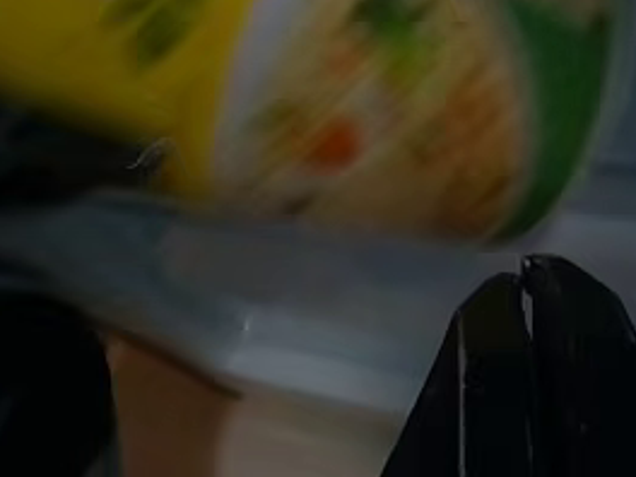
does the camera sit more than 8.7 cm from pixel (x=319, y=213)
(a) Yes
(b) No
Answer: (a)
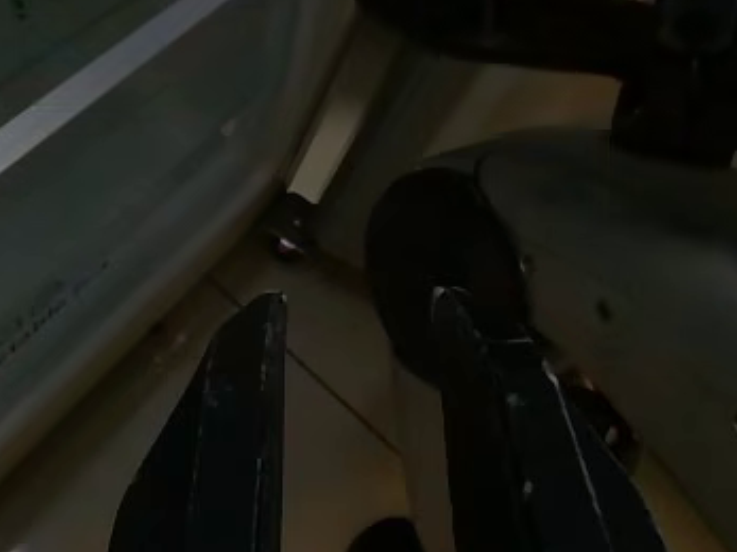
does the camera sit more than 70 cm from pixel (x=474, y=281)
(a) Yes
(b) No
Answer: (b)
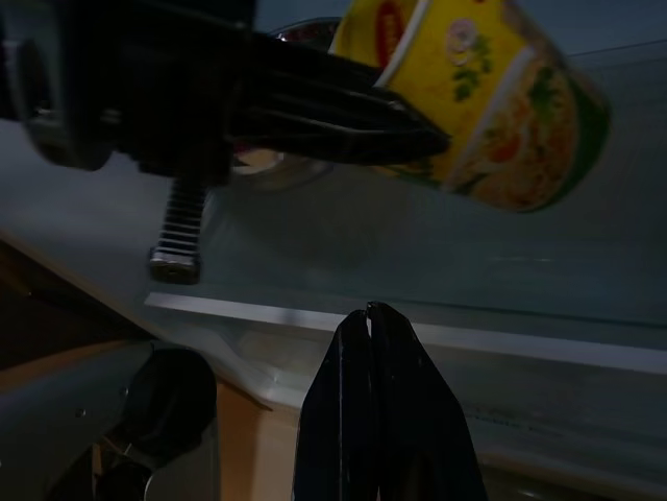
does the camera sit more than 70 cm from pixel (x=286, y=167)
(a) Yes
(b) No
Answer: (b)
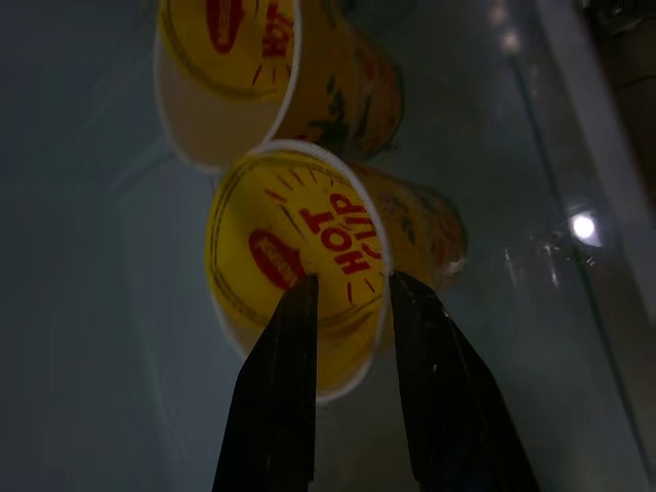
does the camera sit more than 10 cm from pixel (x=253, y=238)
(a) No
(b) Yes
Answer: (b)
